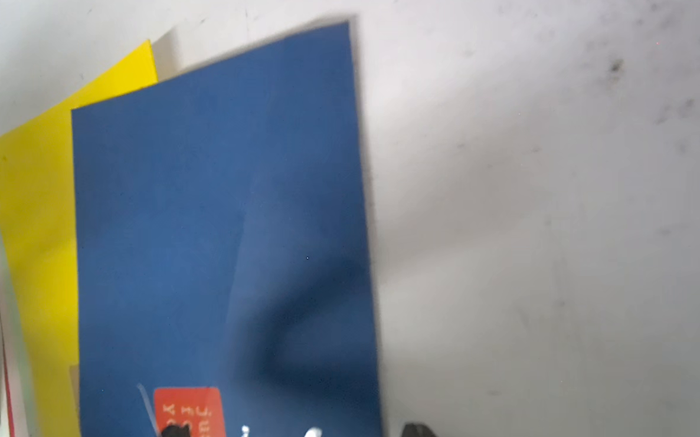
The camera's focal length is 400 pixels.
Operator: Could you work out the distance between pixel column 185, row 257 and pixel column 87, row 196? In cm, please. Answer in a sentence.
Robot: From pixel column 185, row 257 to pixel column 87, row 196 it is 5.3 centimetres.
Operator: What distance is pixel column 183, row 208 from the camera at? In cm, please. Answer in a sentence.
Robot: From where the picture was taken, pixel column 183, row 208 is about 11.9 centimetres away.
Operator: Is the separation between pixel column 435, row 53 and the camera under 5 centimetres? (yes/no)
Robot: no
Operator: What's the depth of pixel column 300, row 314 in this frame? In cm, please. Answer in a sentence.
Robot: By my estimate, pixel column 300, row 314 is 10.4 centimetres from the camera.
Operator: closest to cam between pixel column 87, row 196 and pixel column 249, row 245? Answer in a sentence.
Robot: In the comparison between pixel column 87, row 196 and pixel column 249, row 245, the closer to the camera is pixel column 249, row 245.
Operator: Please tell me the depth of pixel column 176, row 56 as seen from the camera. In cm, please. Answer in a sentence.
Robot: Relative to the camera, pixel column 176, row 56 sits at a depth of 12.3 centimetres.
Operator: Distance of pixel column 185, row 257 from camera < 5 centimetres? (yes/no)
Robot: no
